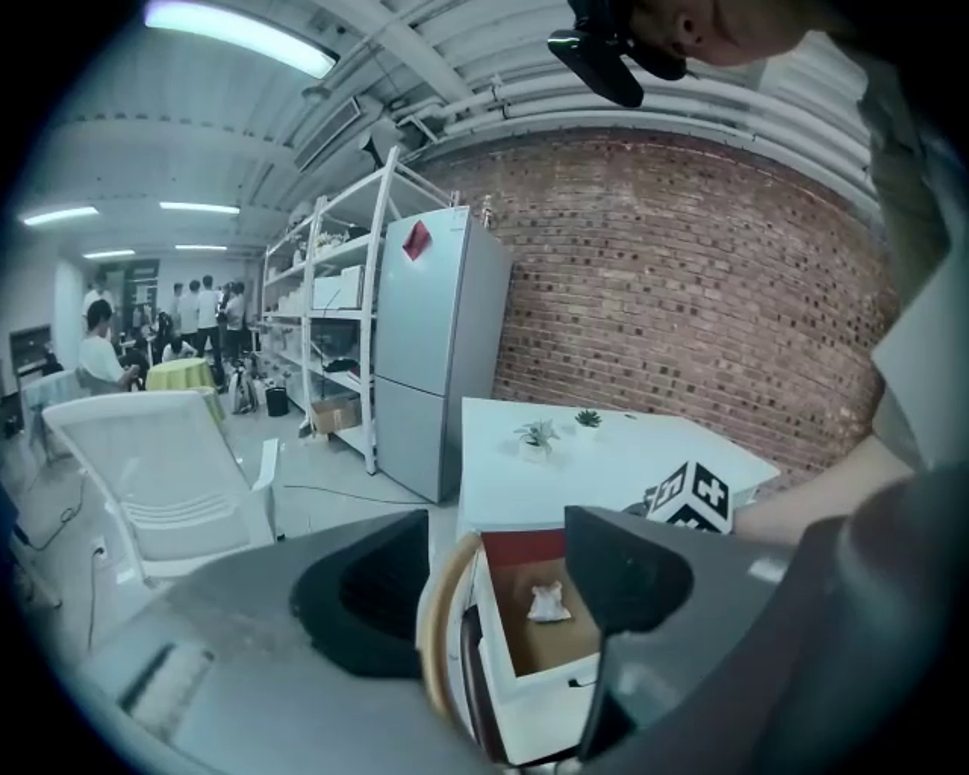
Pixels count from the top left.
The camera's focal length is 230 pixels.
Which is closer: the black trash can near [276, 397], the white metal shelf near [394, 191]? white metal shelf
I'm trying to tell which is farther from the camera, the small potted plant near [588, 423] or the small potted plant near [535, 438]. small potted plant near [588, 423]
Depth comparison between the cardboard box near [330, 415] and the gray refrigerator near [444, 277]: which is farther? cardboard box
